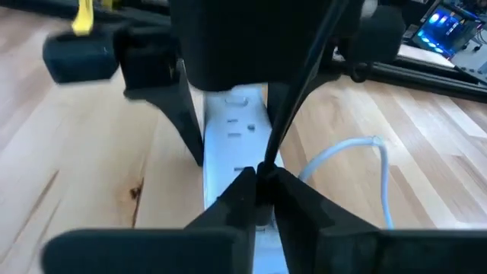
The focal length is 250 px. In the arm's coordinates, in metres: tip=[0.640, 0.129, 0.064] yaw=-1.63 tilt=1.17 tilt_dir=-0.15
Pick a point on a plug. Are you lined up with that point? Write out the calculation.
Plug: pixel (262, 169)
Going straight down, the gripper lands at: (235, 240)
Offset right in the picture ≈ -0.004 m
Offset up in the picture ≈ 0.000 m
Picture right, in the arm's axes = (cos(yaw), sin(yaw)) = (cos(-1.63), sin(-1.63)) = (-0.059, -0.998)
Picture up, in the arm's axes = (-sin(yaw), cos(yaw)) = (0.998, -0.059)
Move = offset right × picture right + offset up × picture up = -0.004 × (-0.059, -0.998) + 0.000 × (0.998, -0.059) = (0.000, 0.004) m
Target = tip + move = (0.640, 0.129) + (0.000, 0.004) = (0.640, 0.133) m
Distance to move = √(0.000² + 0.004²) = 0.004 m
Lined up (within 0.02 m)? 0.004 < 0.02, so yes
